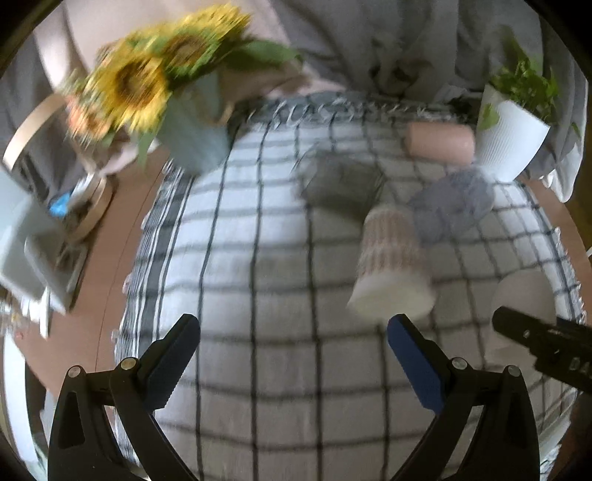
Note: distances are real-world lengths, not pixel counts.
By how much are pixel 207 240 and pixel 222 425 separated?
0.216 metres

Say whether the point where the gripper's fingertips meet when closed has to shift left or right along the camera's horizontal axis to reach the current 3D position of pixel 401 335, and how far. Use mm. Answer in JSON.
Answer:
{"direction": "right", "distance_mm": 49}

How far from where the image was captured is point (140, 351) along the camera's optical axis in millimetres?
207

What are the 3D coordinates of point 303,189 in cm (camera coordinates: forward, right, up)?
(29.5, 1.3, 8.2)

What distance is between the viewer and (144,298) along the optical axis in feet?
0.794

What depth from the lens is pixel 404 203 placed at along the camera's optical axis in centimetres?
26.6

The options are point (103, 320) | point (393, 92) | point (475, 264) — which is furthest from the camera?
point (393, 92)

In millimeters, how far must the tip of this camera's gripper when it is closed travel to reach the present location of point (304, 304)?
91

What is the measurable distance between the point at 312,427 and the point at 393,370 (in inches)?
3.57

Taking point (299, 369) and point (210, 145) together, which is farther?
point (210, 145)

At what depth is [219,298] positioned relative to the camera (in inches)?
9.12

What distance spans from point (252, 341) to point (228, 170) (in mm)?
266

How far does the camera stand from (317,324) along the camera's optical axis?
0.208 metres

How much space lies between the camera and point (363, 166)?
0.240 m

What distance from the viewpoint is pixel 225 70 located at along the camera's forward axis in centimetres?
30.5

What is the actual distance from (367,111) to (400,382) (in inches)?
17.55

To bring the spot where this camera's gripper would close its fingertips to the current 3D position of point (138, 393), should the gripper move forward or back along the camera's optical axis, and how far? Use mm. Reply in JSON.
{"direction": "back", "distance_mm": 82}

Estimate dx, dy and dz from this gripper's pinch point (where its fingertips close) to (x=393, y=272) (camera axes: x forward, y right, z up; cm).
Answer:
(2.3, 7.3, 1.9)

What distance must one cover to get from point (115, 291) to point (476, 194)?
48.6cm

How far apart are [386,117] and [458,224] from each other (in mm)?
291

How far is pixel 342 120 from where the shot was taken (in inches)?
14.77

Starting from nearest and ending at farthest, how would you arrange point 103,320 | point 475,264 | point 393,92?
point 475,264
point 103,320
point 393,92

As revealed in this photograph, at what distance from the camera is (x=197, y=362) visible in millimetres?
199

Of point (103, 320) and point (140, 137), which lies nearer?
point (140, 137)

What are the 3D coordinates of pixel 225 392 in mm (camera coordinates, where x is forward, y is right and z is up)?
(182, -65, -135)

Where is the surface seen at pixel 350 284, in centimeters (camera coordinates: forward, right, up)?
(22.3, 5.7, -3.3)

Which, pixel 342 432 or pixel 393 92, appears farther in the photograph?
pixel 393 92
